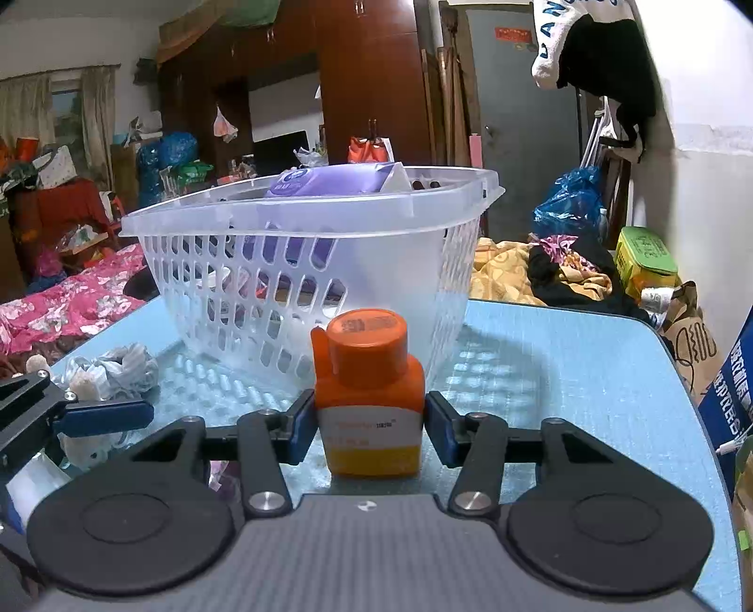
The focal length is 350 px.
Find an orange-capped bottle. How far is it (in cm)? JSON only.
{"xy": [370, 383], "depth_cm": 12.1}
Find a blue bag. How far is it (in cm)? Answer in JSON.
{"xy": [571, 211], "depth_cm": 125.0}
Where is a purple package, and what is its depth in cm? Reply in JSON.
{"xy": [346, 179], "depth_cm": 25.5}
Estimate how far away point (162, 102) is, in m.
2.631
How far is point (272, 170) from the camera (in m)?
2.826
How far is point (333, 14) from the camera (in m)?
1.837
